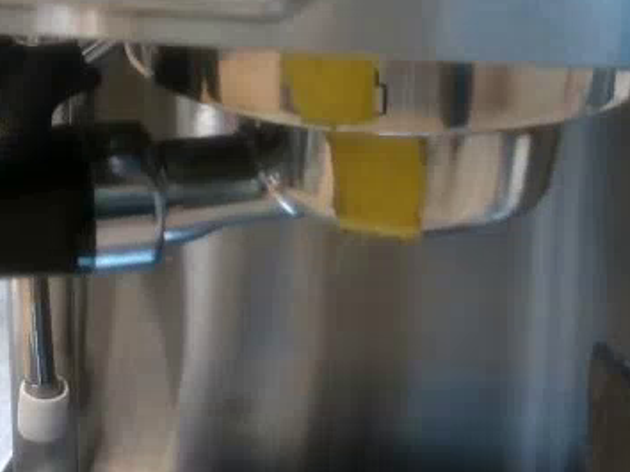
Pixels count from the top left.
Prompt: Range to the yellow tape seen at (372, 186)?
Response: Close to 18.6 centimeters.

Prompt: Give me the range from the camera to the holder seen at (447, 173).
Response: The holder seen at (447, 173) sits about 18.3 centimeters away.

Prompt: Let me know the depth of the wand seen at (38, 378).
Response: 28.9 centimeters or so.

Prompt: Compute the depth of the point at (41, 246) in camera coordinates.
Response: The depth is 18.9 centimeters.

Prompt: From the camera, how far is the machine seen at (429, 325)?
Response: Its depth is about 27.5 centimeters.

